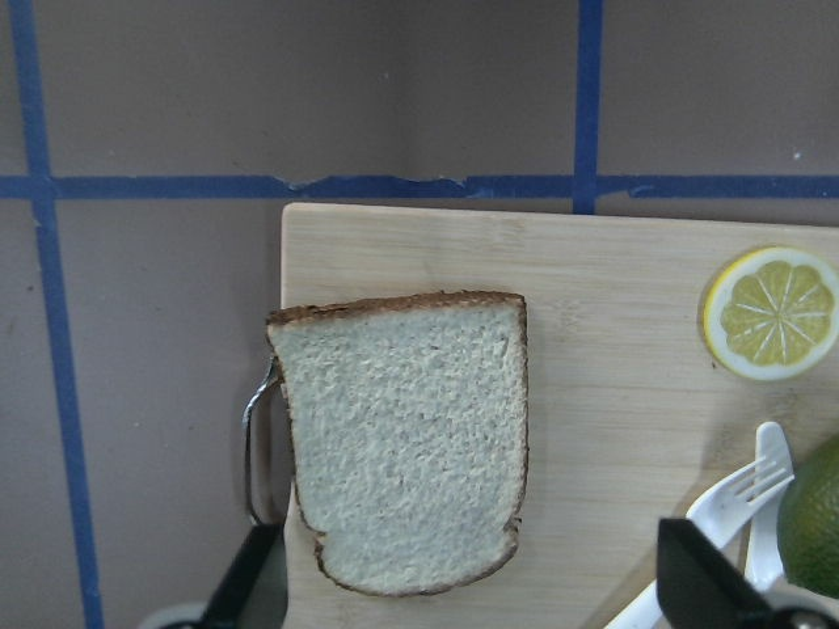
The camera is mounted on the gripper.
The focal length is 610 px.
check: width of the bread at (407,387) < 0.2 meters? yes
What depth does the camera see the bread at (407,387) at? Looks like 23.5 centimeters.
